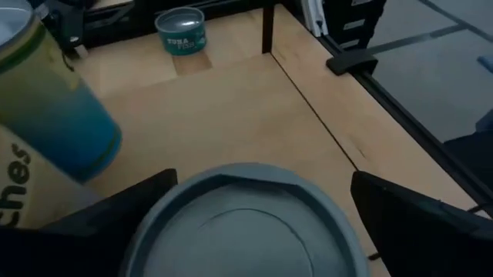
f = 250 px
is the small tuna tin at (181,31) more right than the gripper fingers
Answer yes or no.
No.
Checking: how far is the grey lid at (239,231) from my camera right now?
74 mm.
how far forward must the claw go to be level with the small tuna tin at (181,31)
240 mm.
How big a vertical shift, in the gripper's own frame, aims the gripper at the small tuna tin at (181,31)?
78 mm up.
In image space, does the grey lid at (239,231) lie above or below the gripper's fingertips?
Below.
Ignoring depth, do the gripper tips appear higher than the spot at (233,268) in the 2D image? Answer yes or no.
Yes.
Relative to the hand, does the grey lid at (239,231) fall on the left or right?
Left.
